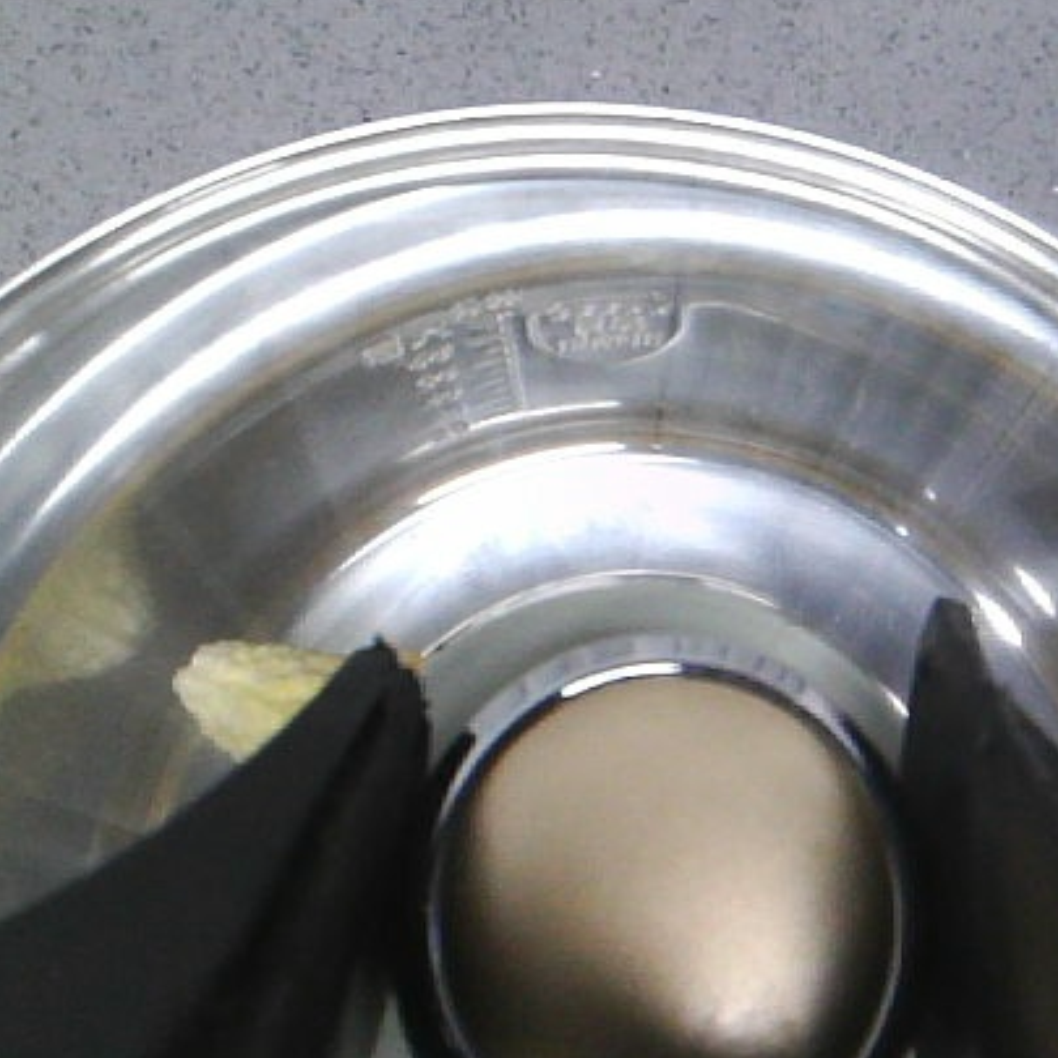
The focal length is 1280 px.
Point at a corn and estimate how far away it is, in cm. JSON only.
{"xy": [259, 690], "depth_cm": 22.9}
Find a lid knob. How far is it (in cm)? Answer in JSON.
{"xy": [670, 902], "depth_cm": 10.0}
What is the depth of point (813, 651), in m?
0.27
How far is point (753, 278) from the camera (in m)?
0.21
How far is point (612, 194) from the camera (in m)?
0.20
